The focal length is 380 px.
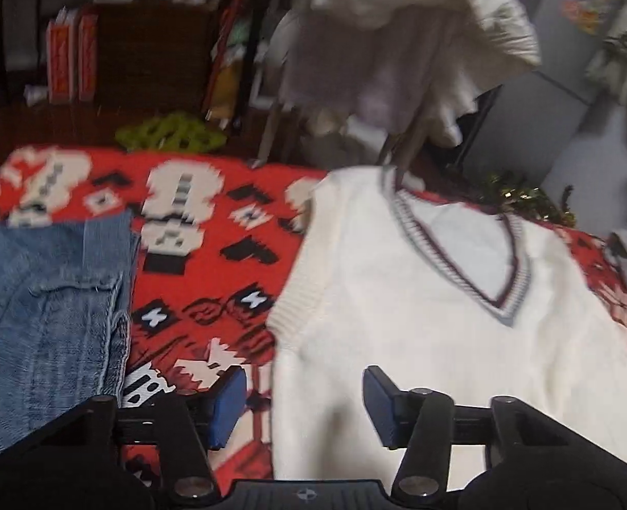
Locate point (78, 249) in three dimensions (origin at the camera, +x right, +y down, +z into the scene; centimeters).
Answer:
(-15.6, -0.7, 22.1)

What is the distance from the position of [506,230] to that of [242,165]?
0.306 meters

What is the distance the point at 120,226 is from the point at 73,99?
1.687 m

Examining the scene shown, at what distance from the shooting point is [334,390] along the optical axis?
21.5 cm

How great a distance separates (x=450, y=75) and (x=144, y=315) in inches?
31.69

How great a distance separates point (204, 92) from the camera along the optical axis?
1363 millimetres

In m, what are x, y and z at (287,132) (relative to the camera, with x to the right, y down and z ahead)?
(-0.097, -0.463, 1.385)

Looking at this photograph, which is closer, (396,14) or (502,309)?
(502,309)

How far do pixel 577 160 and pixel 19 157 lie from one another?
2.010 metres

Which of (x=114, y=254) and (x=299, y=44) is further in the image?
(x=299, y=44)

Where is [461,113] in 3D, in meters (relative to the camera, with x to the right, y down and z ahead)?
(0.346, -0.338, 0.813)

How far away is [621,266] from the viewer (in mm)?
447

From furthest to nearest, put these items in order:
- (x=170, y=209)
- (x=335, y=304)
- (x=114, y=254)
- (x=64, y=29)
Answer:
(x=64, y=29), (x=170, y=209), (x=335, y=304), (x=114, y=254)

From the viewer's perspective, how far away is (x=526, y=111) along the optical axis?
4.489ft

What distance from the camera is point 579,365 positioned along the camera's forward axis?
28.4cm

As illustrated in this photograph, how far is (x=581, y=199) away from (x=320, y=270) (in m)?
1.765

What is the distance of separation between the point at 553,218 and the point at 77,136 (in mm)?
2007

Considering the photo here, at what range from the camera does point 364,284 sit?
0.284 metres

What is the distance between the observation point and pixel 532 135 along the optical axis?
4.770 feet

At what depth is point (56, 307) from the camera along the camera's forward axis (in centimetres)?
17.7

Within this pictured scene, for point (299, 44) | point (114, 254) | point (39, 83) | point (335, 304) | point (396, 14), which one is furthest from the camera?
point (39, 83)

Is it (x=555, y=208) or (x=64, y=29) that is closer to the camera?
(x=64, y=29)

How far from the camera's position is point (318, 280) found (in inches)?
10.78
